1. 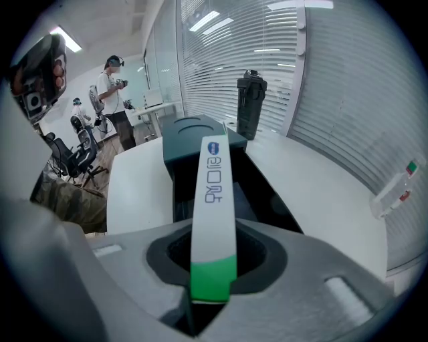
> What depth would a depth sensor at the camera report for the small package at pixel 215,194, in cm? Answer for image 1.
9.4 cm
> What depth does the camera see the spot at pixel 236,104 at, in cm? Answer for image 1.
51.5 cm
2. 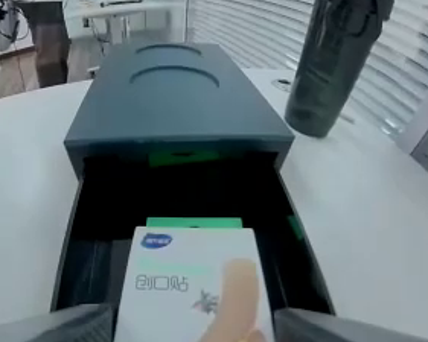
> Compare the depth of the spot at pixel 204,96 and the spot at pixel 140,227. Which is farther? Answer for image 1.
The spot at pixel 204,96
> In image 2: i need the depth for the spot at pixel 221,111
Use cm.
17.0 cm
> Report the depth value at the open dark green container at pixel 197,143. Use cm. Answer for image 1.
17.7 cm
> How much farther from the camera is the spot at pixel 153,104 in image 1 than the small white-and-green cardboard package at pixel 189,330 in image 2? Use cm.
125.6 cm
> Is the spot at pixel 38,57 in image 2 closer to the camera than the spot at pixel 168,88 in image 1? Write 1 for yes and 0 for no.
0
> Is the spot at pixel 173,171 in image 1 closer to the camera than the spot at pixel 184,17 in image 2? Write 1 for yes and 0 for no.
1
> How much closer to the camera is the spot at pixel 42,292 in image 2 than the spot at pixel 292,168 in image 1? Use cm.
10.7 cm
